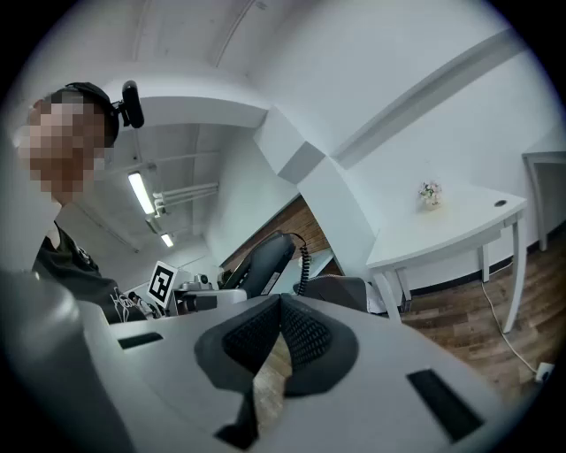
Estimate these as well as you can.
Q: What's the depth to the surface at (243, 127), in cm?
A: About 152.6 centimetres
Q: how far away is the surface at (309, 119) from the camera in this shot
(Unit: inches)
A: About 35.4 inches
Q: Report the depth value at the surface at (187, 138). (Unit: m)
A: About 1.489 metres
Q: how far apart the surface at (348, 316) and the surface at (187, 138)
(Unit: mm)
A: About 2410 millimetres
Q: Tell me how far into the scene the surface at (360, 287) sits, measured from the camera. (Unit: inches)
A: About 24.6 inches
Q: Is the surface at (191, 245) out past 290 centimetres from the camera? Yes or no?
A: Yes
